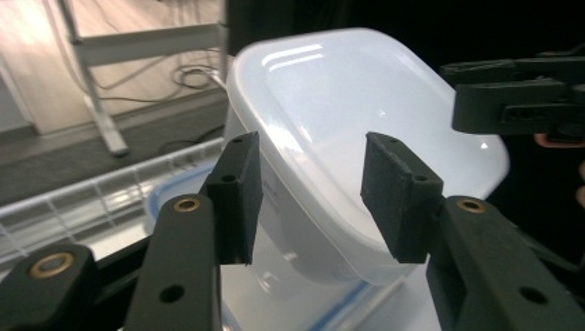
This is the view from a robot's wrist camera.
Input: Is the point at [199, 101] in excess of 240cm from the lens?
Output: no
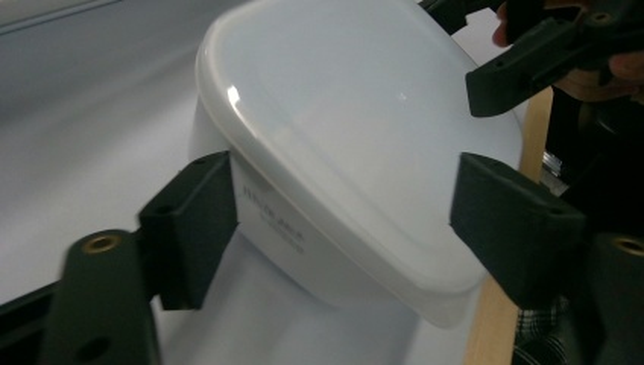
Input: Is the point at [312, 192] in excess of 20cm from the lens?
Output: no
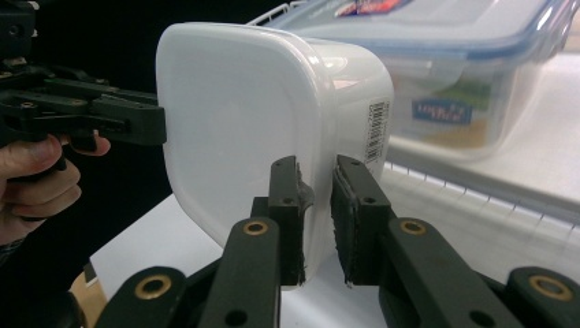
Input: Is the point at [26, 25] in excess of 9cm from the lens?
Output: yes
